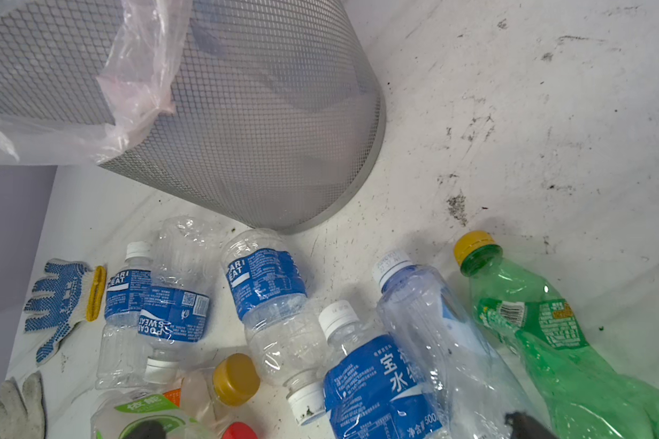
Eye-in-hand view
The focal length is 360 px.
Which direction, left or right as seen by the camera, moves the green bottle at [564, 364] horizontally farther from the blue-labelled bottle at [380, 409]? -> right
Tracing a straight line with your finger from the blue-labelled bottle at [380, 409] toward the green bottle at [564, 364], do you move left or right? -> right
